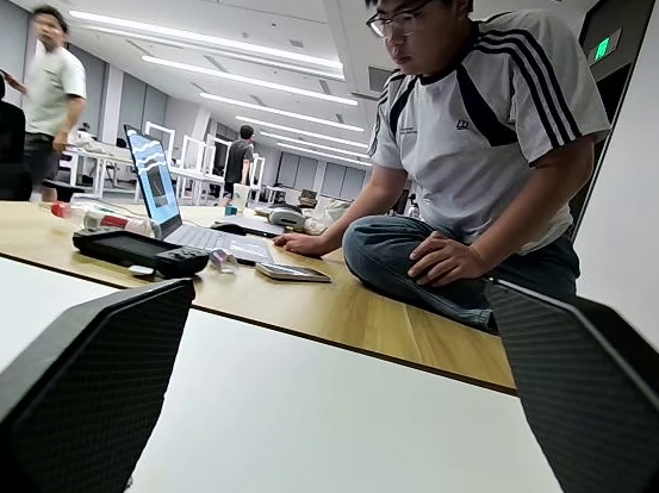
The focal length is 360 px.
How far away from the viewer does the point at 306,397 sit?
0.317 m

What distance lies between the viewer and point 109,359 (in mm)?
68

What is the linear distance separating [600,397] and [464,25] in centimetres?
86.0

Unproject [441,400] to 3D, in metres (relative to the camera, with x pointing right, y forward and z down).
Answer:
(0.116, 0.363, 0.160)

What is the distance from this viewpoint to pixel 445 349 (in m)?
0.511

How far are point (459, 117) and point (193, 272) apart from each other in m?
0.626

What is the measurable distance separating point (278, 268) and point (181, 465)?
51.8 cm

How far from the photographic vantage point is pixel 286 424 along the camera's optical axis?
10.78 inches

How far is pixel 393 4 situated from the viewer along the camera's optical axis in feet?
2.332

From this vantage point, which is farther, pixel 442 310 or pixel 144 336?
pixel 442 310

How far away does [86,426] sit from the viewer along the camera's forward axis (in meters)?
0.062

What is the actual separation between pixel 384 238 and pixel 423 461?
58.7 centimetres

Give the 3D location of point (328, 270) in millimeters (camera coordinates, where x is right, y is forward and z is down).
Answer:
(-3, 863, 59)

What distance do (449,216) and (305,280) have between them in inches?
15.79

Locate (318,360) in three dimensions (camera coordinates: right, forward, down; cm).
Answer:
(-1.2, 39.5, 12.6)

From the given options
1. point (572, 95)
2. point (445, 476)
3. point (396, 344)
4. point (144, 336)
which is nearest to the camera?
point (144, 336)

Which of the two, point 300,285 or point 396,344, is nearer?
point 396,344

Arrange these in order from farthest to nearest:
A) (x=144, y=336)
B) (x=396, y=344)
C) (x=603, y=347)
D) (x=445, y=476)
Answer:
1. (x=396, y=344)
2. (x=445, y=476)
3. (x=144, y=336)
4. (x=603, y=347)

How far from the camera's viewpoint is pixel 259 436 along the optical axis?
254mm

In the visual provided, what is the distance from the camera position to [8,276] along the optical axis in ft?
1.453

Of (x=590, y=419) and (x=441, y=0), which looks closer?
(x=590, y=419)

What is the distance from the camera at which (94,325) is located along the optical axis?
0.215 feet

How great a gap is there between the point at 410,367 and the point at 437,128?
0.591 m
